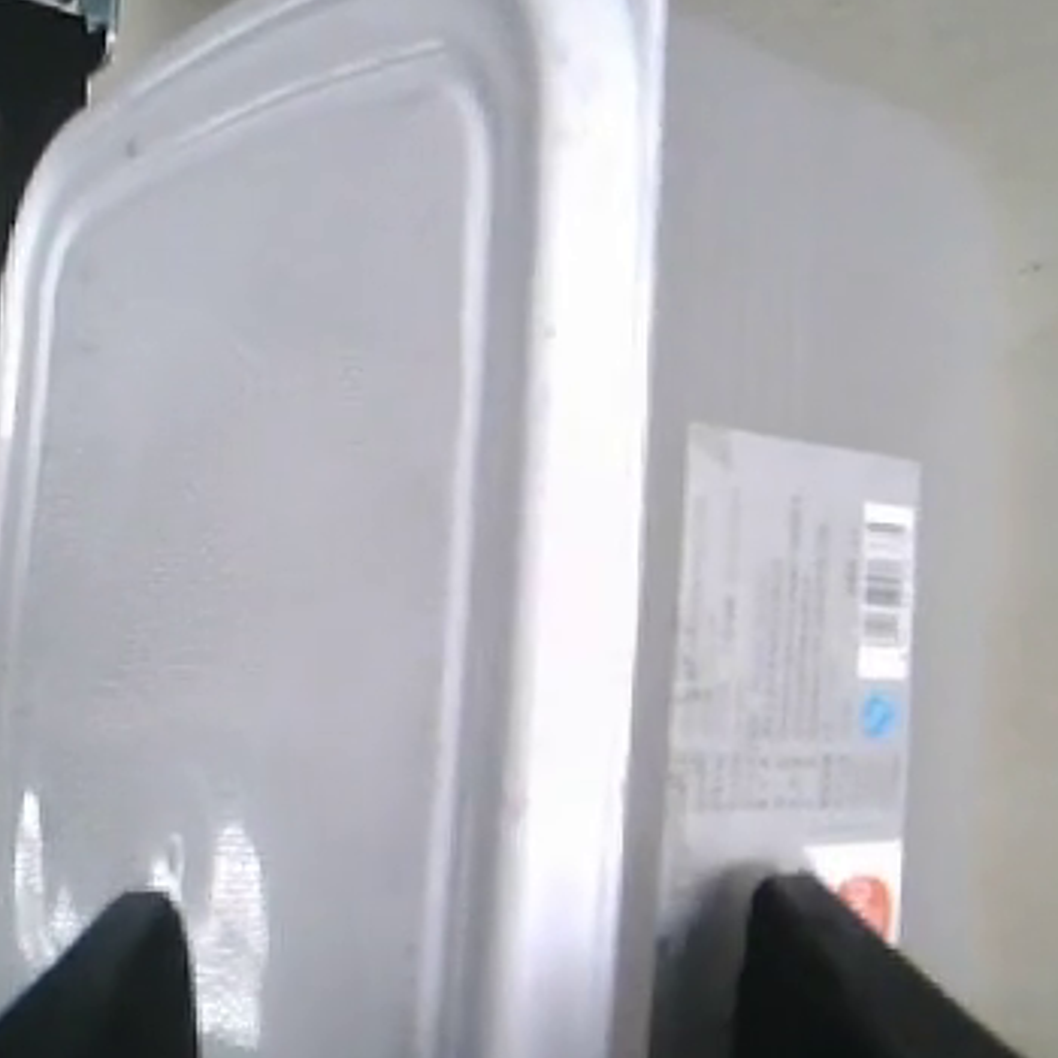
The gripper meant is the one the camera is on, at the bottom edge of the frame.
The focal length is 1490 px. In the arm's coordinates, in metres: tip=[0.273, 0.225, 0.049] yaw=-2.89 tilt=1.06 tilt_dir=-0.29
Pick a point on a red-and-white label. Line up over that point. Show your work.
Red-and-white label: at (796, 690)
Where the gripper would land: (473, 1017)
Error right in the picture ≈ 0.008 m
Error up in the picture ≈ 0.028 m
Picture right, in the arm's axes = (cos(yaw), sin(yaw)) = (cos(-2.89), sin(-2.89)) = (-0.969, -0.249)
Picture up, in the arm's axes = (-sin(yaw), cos(yaw)) = (0.249, -0.969)
Move = error right · picture right + error up · picture up = 0.008 · (-0.969, -0.249) + 0.028 · (0.249, -0.969) = (-0.001, -0.029) m
New position = tip + move = (0.273, 0.225) + (-0.001, -0.029) = (0.272, 0.196) m
Distance to move = √((-0.001)² + (-0.029)²) = 0.029 m
Lined up already (within 0.02 m)? 0.029 ≥ 0.02, so no
